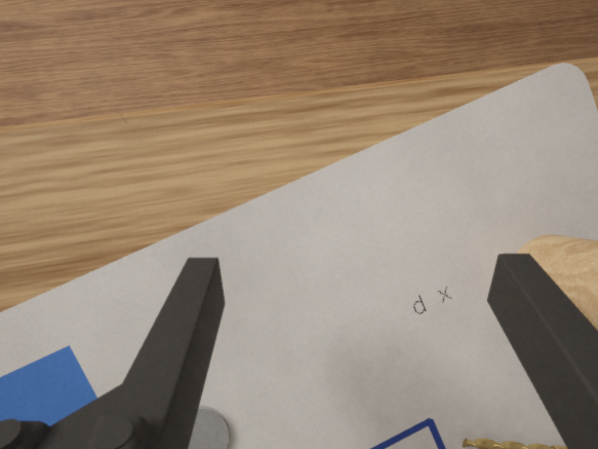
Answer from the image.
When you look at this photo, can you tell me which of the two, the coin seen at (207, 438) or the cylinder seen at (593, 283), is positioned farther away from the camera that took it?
The coin.
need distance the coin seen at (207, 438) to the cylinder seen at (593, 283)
0.129 metres.
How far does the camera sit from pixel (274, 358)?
0.149 metres.
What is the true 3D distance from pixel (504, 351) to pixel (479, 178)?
0.066 metres.
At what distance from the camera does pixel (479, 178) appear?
0.153 metres.
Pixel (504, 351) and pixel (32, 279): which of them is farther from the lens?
Pixel (504, 351).
